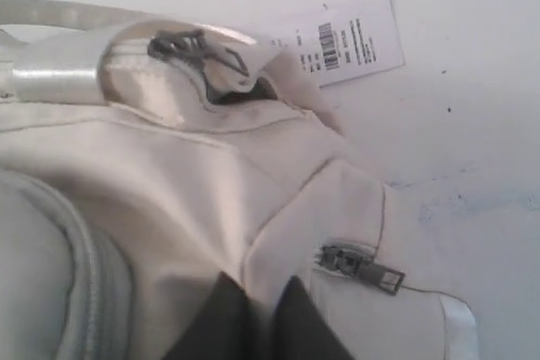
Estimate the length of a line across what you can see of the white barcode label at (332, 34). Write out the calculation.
Physical size ≈ 4.8 cm
Edges: (325, 9), (346, 80)
Apparent size = √((346 - 325)² + (80 - 9)²) = 74 px
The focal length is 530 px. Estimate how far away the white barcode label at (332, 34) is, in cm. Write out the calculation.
Depth = focal length · physical size / apparent size = 530 · 4.8 / 74 = 34.4 cm
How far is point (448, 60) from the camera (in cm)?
30.1
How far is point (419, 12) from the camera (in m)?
0.310
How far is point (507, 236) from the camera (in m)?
0.279
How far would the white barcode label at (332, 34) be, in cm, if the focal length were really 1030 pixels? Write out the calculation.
Depth = focal length · physical size / apparent size = 1030 · 4.8 / 74 = 66.8 cm
